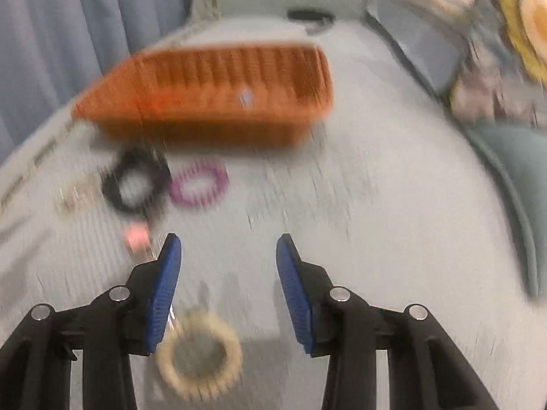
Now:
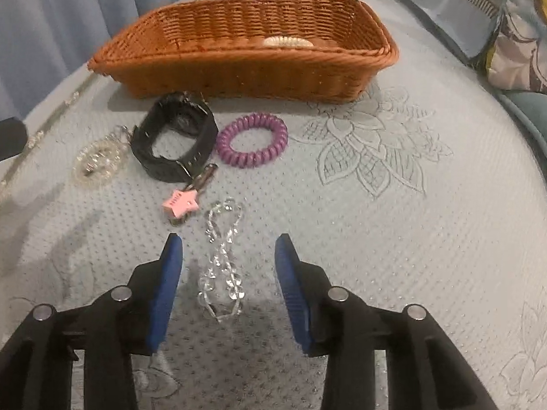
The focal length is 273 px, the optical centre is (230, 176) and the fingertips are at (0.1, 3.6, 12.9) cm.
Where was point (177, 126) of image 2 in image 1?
[140, 169]
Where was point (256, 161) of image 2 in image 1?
[198, 204]
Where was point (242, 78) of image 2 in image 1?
[198, 127]
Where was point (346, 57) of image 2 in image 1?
[288, 112]
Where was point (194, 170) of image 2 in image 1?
[150, 210]
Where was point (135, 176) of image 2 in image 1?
[104, 212]
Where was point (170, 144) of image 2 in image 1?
[132, 185]
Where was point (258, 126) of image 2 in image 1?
[205, 172]
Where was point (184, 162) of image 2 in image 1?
[142, 202]
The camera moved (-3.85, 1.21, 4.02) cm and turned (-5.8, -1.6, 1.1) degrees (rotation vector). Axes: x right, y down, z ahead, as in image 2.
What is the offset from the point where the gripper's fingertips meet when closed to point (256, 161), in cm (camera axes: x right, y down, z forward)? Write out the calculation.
Same point in image 1: (198, 204)
Lens distortion: small
Corrected for the turn = (198, 204) rotated by (5.8, 1.6, -1.1) degrees = (206, 177)
Disparity in x = 206 - 256 = -50 px
Pixels from centre = 206 - 230 = -24 px
Depth = (focal length * move right - pixels from centre * move ahead) / disparity = (273 * (-3.85) - (-24) * 4.02) / (-50) = (-1051.05 - (-96.48)) / (-50) = -954.57 / (-50) = 19.1 cm
Right of the camera = (x - centre x) * depth / focal length = (256 - 230) * 19.1 / 273 = 1.8 cm
Down from the camera = (y - centre y) * depth / focal length = (161 - 176) * 19.1 / 273 = -1.0 cm
Offset = (right, down, depth) - fingertips = (1.8, -1.0, 19.1) - (0.1, 3.6, 12.9) = (1.7, -4.6, 6.2) cm
Between the fingers? no
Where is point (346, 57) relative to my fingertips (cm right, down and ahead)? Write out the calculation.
Same point in image 1: (288, 112)
Lens distortion: too large to triangulate
Estimated depth ≈ 16.4 cm
Right of the camera ≈ 8.0 cm
Down from the camera ≈ -8.3 cm
Offset = (right, down, depth) - fingertips = (8.0, -8.3, 16.4) - (0.1, 3.6, 12.9) = (7.9, -11.9, 3.5) cm
Between the fingers? no
